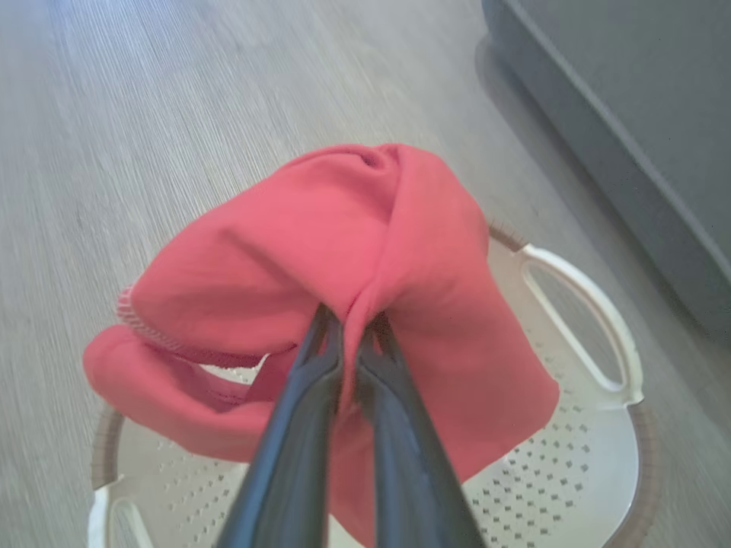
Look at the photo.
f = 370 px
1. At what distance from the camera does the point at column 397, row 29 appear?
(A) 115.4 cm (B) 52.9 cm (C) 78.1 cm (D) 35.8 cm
B
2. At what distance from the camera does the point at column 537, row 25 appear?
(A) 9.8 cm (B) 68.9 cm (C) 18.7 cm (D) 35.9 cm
D
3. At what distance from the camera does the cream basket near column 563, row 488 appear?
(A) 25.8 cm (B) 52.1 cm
A
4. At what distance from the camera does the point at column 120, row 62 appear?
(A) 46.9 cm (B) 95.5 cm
A
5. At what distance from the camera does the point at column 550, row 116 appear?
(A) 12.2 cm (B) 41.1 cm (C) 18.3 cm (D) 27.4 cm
B
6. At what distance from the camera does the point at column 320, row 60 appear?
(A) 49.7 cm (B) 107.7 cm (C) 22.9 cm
A
